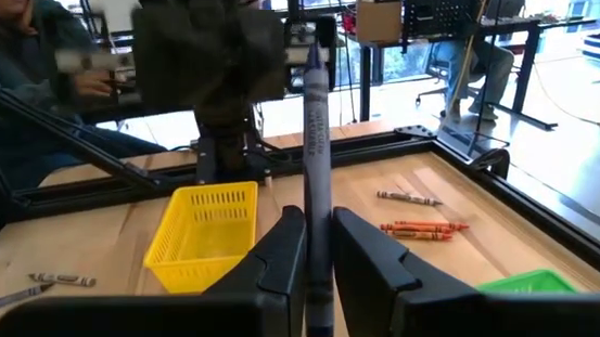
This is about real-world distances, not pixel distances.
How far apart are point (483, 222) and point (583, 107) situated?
3.525 m

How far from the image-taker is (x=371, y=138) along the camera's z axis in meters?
0.690

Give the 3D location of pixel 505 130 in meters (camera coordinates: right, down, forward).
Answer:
(1.650, -0.307, 2.867)

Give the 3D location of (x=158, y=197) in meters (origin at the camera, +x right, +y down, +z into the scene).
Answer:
(-0.231, 0.048, 0.571)

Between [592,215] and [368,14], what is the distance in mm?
1648

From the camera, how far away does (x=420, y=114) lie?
319.0 centimetres

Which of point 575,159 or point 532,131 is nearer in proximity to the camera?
point 575,159

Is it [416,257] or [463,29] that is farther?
[463,29]

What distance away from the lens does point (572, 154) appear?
244.3 cm

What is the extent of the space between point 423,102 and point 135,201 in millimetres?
3292

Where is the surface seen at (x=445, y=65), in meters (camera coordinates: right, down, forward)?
(1.183, -0.842, 2.884)

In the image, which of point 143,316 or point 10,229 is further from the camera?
point 10,229

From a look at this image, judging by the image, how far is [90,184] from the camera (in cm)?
58.9

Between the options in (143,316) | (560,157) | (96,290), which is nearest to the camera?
(143,316)

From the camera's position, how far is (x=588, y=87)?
3.532m

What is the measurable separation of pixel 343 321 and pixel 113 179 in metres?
0.462

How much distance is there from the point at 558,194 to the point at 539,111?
4.685 ft

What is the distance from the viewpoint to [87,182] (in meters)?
0.596

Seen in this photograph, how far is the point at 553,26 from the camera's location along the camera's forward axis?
254.0cm

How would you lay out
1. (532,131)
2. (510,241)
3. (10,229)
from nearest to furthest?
1. (510,241)
2. (10,229)
3. (532,131)

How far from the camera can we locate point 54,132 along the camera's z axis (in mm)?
497

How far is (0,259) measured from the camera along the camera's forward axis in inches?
17.97

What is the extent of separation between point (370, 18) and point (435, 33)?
41.8 centimetres
